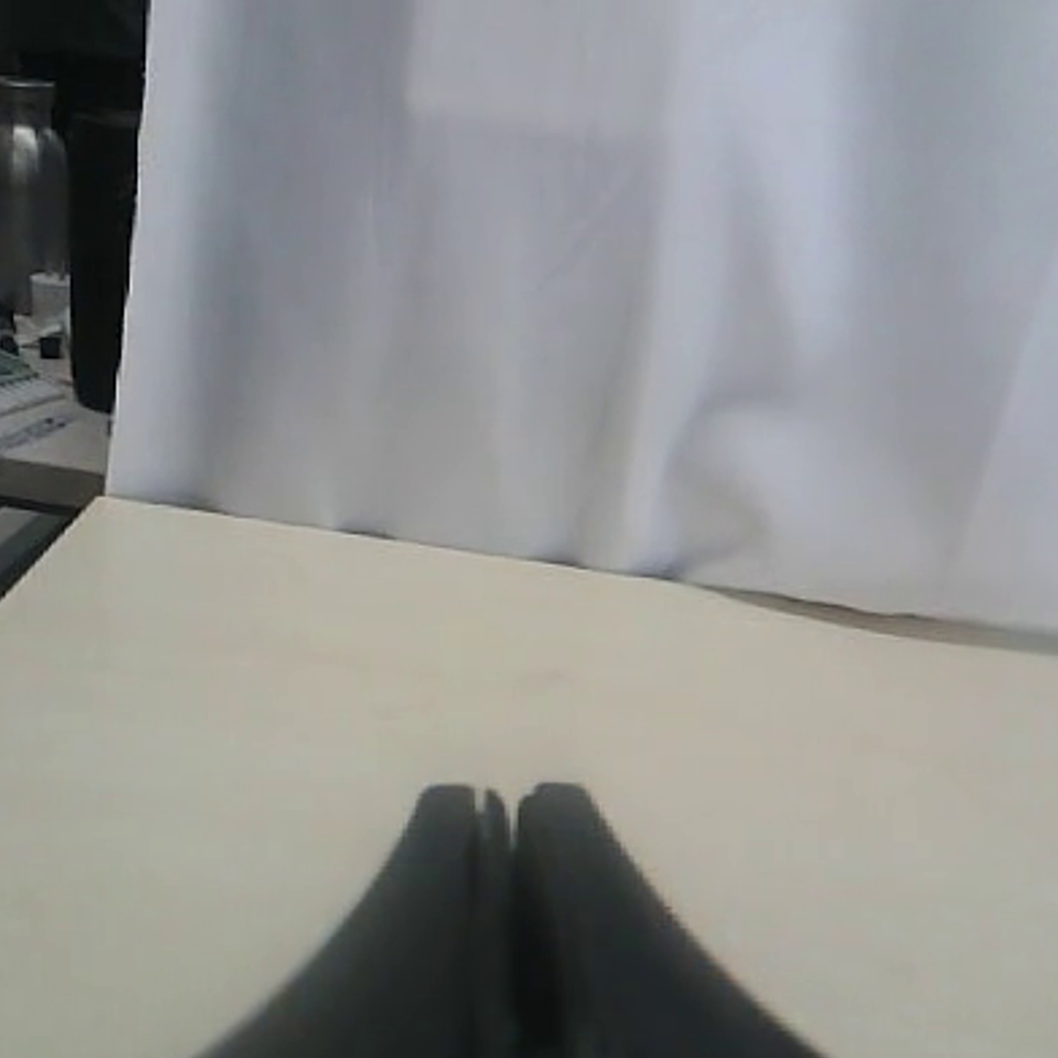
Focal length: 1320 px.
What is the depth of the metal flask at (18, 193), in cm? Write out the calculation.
Actual span ≈ 15.1 cm
Edges: (18, 79), (18, 311)
Apparent span = 311 - 79 = 232 px
Depth = focal length × actual span / apparent span = 1320 × 15.1 / 232 = 85.9 cm
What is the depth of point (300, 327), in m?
0.628
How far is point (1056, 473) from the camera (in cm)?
62.8
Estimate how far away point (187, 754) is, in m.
0.480
